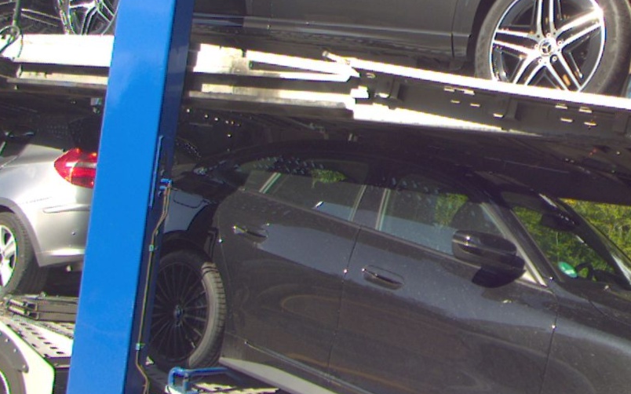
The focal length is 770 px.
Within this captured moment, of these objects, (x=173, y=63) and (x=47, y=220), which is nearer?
(x=173, y=63)

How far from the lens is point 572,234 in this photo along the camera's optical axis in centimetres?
306

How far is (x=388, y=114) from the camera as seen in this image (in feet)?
11.2

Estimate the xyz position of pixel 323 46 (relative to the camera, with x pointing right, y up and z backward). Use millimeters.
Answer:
(59, 749, -4192)

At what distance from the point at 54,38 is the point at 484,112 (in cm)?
303

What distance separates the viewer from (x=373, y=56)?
11.8 ft

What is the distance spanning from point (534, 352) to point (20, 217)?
4.11 metres

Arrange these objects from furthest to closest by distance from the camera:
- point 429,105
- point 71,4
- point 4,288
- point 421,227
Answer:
point 71,4, point 4,288, point 421,227, point 429,105

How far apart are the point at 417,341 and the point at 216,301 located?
1301 mm

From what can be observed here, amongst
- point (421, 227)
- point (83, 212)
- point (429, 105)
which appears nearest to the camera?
point (429, 105)

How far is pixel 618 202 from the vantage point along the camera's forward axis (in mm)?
4788

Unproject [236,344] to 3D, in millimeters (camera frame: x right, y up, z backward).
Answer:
(-400, -740, -4141)

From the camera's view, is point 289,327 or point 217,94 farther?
point 217,94

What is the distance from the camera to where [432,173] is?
3.66 metres

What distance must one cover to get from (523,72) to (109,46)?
2.45m

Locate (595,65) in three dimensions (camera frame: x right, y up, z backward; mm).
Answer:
(1079, 499, -2912)

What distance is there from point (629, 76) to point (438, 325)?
125 centimetres

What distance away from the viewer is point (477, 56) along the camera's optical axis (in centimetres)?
344

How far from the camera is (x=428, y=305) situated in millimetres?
3216

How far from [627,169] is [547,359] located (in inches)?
69.1

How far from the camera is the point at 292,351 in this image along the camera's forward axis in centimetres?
378

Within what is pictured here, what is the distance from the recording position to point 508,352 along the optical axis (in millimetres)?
3010
